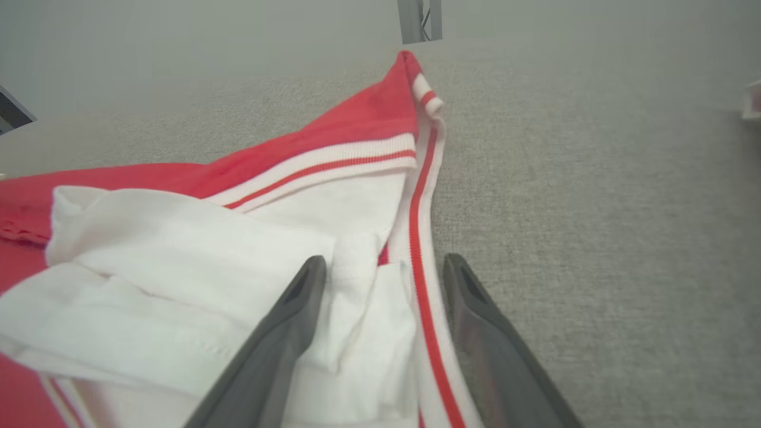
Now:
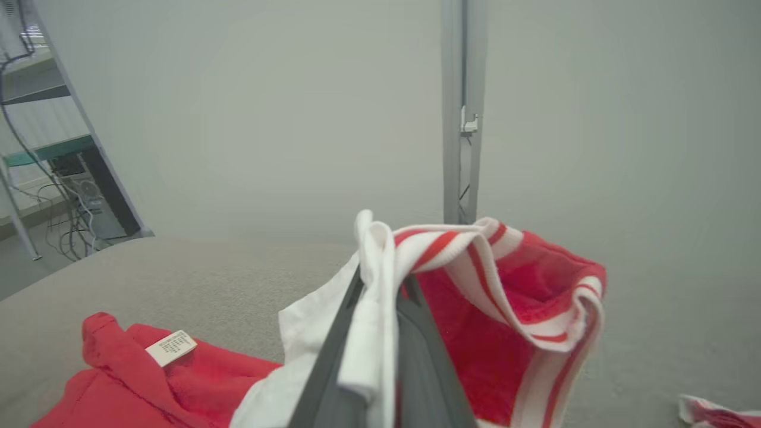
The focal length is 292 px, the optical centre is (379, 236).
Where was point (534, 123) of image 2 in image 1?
out of view
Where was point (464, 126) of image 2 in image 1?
out of view
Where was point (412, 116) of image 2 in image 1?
out of view
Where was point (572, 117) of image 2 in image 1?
out of view
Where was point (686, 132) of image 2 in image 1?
out of view
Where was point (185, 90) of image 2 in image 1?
out of view
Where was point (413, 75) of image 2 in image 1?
out of view
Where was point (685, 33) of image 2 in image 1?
out of view
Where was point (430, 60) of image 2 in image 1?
out of view
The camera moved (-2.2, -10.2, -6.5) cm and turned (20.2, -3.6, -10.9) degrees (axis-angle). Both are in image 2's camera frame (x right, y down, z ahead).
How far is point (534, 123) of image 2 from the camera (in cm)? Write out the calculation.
Match in image 1: out of view, so can't triangulate
Depth by eye ≈ 53.2 cm
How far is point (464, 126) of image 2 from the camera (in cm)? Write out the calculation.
Match in image 1: out of view, so can't triangulate
Depth by eye ≈ 58.5 cm
